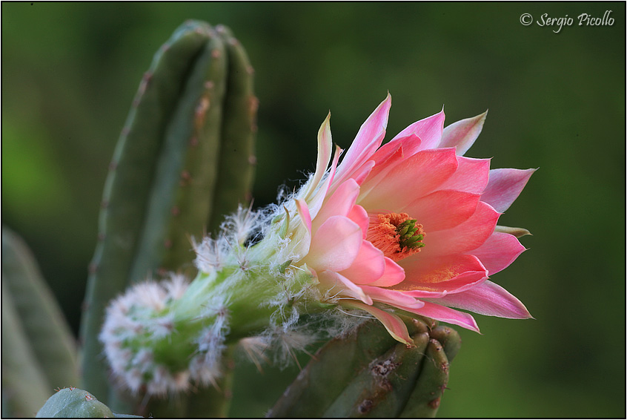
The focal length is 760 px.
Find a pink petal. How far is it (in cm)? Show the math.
Pixel: (409, 179)
Endpoints: (360, 204), (455, 156)
Size in pixels = sqrt((455 - 360)**2 + (204 - 156)**2) = 106 px
Physical size ~ 2.1 cm
Depth = focal length * physical size / size in pixels = 760 * 2.1 / 106 = 15.1 cm
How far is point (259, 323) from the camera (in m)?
0.164
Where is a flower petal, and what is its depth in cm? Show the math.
Pixel: (488, 301)
Endpoints: (365, 291), (526, 309)
Size in pixels = sqrt((526 - 365)**2 + (309 - 291)**2) = 162 px
Physical size ~ 3.2 cm
Depth = focal length * physical size / size in pixels = 760 * 3.2 / 162 = 15.0 cm
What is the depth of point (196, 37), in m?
0.218
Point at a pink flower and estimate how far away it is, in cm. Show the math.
Pixel: (409, 223)
Endpoints: (311, 179), (529, 315)
Size in pixels = sqrt((529 - 311)**2 + (315 - 179)**2) = 257 px
Physical size ~ 5.1 cm
Depth = focal length * physical size / size in pixels = 760 * 5.1 / 257 = 15.1 cm
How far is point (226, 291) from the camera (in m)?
0.168
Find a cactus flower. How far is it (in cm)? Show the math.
Pixel: (331, 258)
Endpoints: (106, 353), (530, 172)
Size in pixels = sqrt((530 - 106)**2 + (353 - 172)**2) = 461 px
Physical size ~ 9.4 cm
Depth = focal length * physical size / size in pixels = 760 * 9.4 / 461 = 15.5 cm
